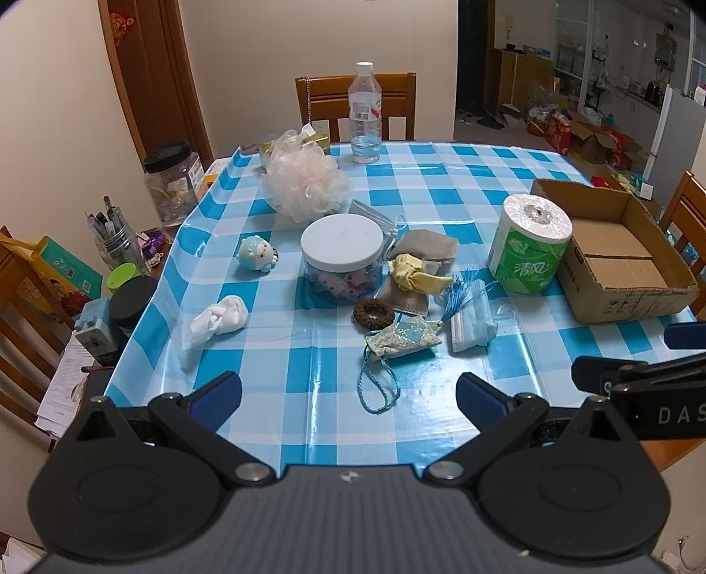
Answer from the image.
[request] Drawing a vertical line through the brown scrunchie, how many of the green-wrapped toilet roll and the brown scrunchie lie strictly to its left in the picture: none or one?
[reply] none
[request] If the brown scrunchie were shoved sideways into the green-wrapped toilet roll, which side of the brown scrunchie would take the hit, left or right, as the camera sees it?
[reply] right
[request] Which one would be too big for the other's tight-fitting case, the green-wrapped toilet roll or the brown scrunchie?
[reply] the green-wrapped toilet roll
[request] If a lid made to fit the green-wrapped toilet roll were put over the brown scrunchie, would it be too small?
[reply] no
